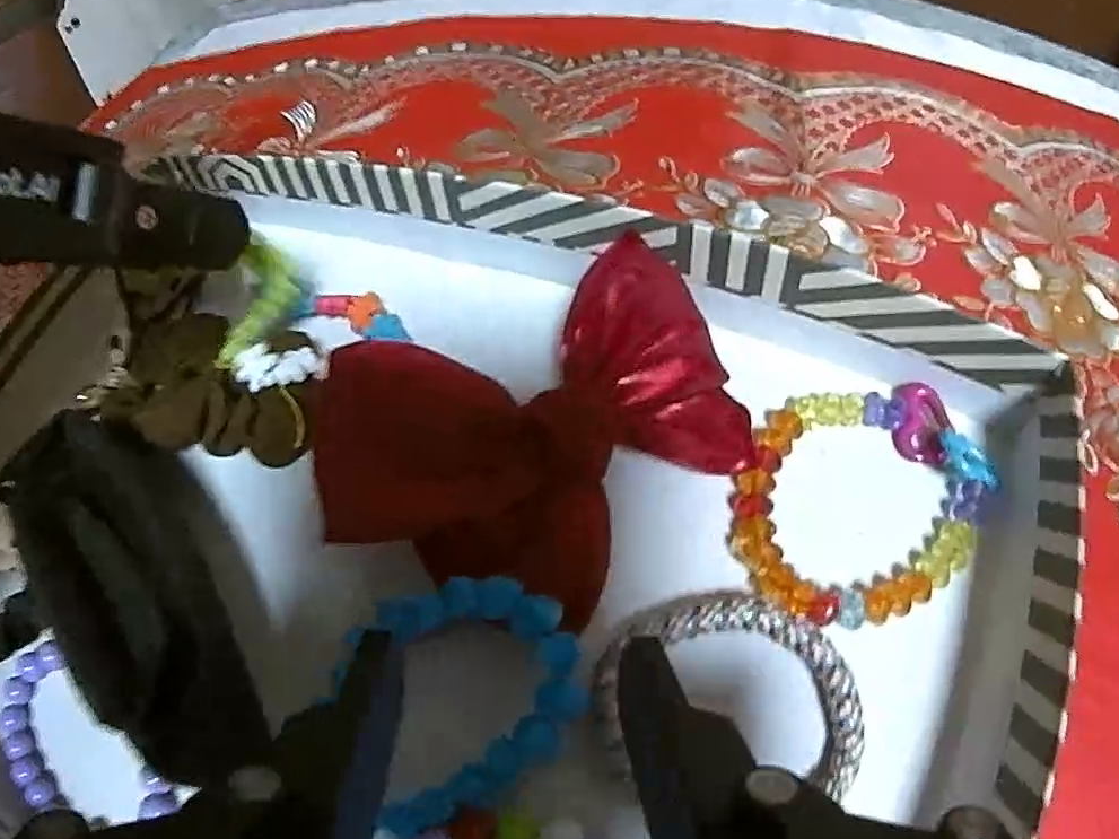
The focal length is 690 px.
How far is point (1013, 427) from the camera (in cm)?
15.0
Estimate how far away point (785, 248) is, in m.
0.157
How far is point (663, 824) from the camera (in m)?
0.085
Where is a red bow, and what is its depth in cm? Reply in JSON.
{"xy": [430, 454], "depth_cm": 15.5}
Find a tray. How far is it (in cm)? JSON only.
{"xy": [963, 683], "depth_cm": 13.2}
